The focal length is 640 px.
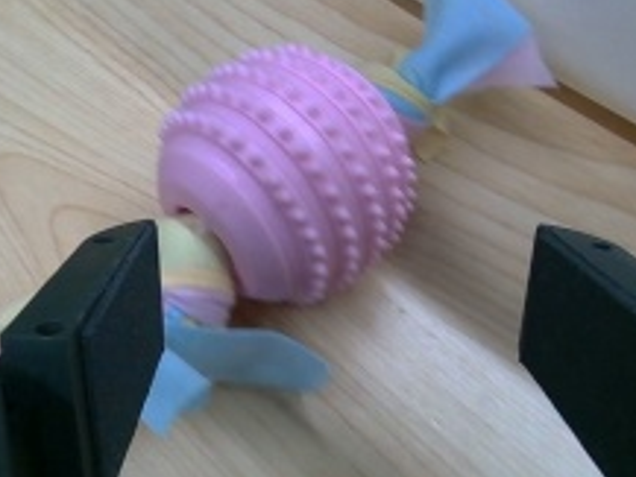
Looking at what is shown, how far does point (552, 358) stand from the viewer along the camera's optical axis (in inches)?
3.83

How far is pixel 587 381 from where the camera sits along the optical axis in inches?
3.48

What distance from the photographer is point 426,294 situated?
165 mm

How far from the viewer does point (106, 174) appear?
0.604ft

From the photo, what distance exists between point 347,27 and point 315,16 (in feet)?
0.040

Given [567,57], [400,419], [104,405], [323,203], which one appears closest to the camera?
[104,405]

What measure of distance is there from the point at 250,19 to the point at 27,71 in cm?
7.5

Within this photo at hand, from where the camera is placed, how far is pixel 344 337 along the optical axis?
0.160 m

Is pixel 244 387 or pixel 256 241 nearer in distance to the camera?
pixel 256 241

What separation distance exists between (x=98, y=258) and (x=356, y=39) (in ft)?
0.483

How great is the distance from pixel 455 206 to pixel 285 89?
7.1cm

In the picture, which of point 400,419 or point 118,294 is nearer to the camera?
point 118,294

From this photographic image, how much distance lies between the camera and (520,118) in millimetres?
192

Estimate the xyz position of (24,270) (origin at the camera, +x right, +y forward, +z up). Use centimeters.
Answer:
(-8.0, 17.0, -0.9)

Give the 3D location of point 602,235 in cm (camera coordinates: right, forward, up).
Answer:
(7.5, 17.2, 0.1)

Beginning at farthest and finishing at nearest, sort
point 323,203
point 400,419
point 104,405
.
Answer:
point 400,419 → point 323,203 → point 104,405

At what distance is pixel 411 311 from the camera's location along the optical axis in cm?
16.3

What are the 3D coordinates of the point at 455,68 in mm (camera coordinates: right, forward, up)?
(33, 157, 41)

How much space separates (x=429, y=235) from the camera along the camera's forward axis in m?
0.173

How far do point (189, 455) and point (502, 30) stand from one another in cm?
12.7

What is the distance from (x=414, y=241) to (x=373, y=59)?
0.066m

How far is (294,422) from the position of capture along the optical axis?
0.491 ft
